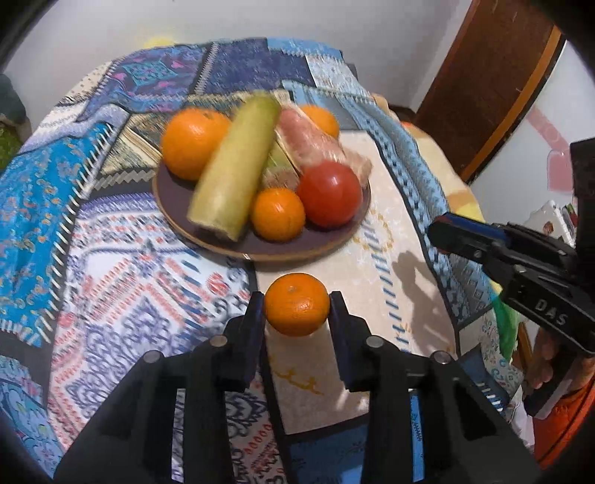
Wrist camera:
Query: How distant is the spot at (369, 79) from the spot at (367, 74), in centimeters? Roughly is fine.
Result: Straight line: 6 centimeters.
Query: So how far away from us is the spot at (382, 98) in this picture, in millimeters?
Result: Roughly 400 millimeters from the viewpoint.
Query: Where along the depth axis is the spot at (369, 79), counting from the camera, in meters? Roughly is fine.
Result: 1.38 meters or so.
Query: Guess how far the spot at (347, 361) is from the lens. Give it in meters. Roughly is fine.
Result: Its depth is about 0.07 meters.
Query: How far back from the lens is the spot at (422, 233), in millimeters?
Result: That's 216 millimeters.
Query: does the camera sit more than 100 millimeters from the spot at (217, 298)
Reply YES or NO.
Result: YES
